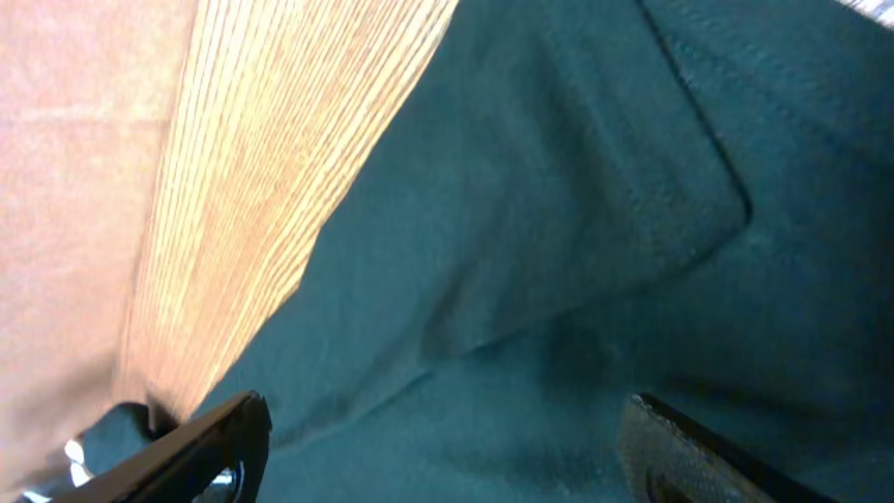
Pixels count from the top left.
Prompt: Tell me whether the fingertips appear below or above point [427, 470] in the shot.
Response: above

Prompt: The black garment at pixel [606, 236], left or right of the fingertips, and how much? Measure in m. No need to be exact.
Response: 0.04 metres right

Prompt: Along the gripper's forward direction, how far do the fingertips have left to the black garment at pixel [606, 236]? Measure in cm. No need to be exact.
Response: ~4 centimetres

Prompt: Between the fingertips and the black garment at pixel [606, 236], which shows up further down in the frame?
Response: the fingertips

